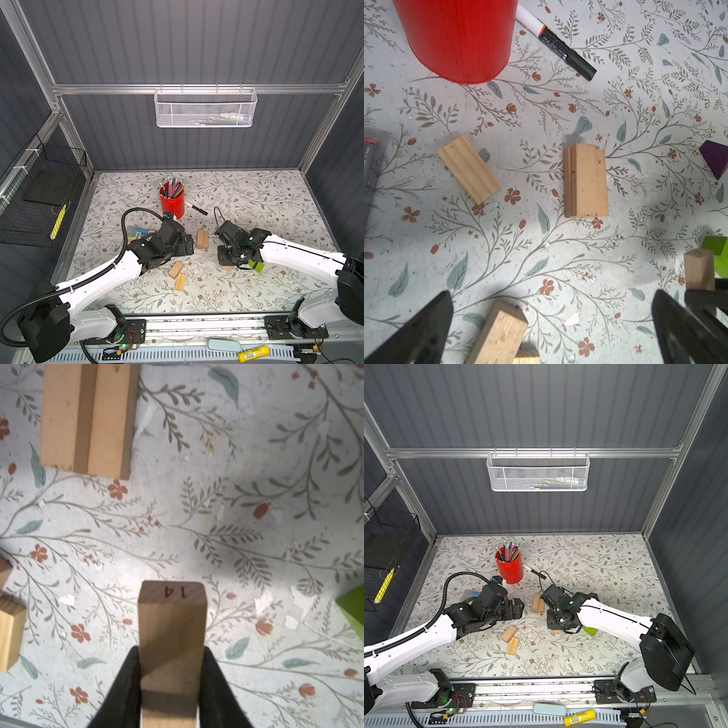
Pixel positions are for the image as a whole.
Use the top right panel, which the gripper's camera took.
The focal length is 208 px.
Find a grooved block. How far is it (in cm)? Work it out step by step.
Position in the image: (467, 169)
Edge pixels: (448, 143), (490, 196)
Span in pixels = sqrt((490 - 448)^2 + (196 - 143)^2) = 68 px
Physical span: about 6.1 cm
Distance = focal length * physical span / span in pixels = 208 * 6.1 / 68 = 18.7 cm
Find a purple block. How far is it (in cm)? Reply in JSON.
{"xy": [717, 158], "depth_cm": 31.5}
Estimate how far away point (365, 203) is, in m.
0.17
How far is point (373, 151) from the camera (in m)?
0.17
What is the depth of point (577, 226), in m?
0.24
